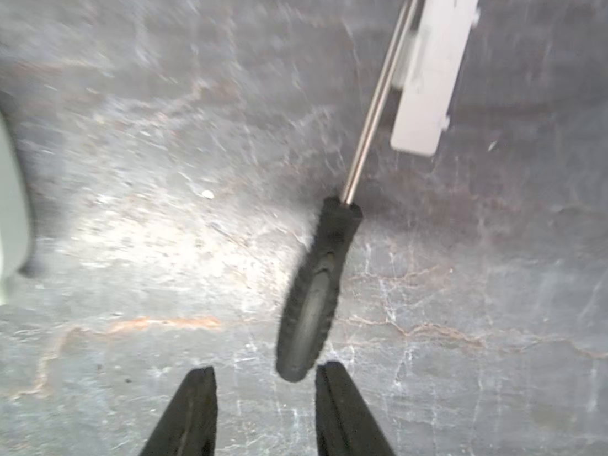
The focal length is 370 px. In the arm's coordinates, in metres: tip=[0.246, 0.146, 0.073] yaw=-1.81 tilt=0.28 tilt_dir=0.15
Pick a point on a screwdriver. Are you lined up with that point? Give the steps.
Screwdriver: pixel (310, 288)
Where the gripper would land: (284, 280)
Offset right in the picture ≈ 0.011 m
Offset up in the picture ≈ 0.001 m
Picture right, in the arm's axes = (cos(yaw), sin(yaw)) = (cos(-1.81), sin(-1.81)) = (-0.237, -0.972)
Picture up, in the arm's axes = (-sin(yaw), cos(yaw)) = (0.972, -0.237)
Move = offset right * picture right + offset up * picture up = 0.011 * (-0.237, -0.972) + 0.001 * (0.972, -0.237) = (-0.002, -0.011) m
New position = tip + move = (0.246, 0.146) + (-0.002, -0.011) = (0.244, 0.135) m
Distance to move = sqrt((-0.002)^2 + (-0.011)^2) = 0.011 m
Lined up (within 0.02 m)? 0.011 < 0.02, so yes
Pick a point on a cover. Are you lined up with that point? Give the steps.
Cover: pixel (435, 59)
Where the gripper would land: (284, 280)
Offset right in the picture ≈ 0.053 m
Offset up in the picture ≈ 0.084 m
Picture right, in the arm's axes = (cos(yaw), sin(yaw)) = (cos(-1.81), sin(-1.81)) = (-0.237, -0.972)
Picture up, in the arm's axes = (-sin(yaw), cos(yaw)) = (0.972, -0.237)
Move = offset right * picture right + offset up * picture up = 0.053 * (-0.237, -0.972) + 0.084 * (0.972, -0.237) = (0.069, -0.071) m
New position = tip + move = (0.246, 0.146) + (0.069, -0.071) = (0.315, 0.075) m
Distance to move = sqrt(0.069^2 + (-0.071)^2) = 0.099 m
Lined up (within 0.02 m)? 0.099 >= 0.02, so no
